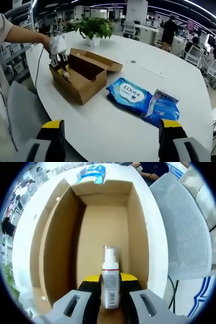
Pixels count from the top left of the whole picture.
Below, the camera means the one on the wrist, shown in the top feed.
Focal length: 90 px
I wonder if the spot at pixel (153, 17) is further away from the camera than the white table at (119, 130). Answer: yes
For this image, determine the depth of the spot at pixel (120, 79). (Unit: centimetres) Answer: It's about 41.0 centimetres away.
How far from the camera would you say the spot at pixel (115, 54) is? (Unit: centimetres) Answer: Around 70.7 centimetres.
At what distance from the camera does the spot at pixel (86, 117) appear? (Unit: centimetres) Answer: Somewhere near 30.9 centimetres.
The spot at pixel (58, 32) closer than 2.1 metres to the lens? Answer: no
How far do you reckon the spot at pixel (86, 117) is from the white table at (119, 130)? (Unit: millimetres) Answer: It comes to 130 millimetres.
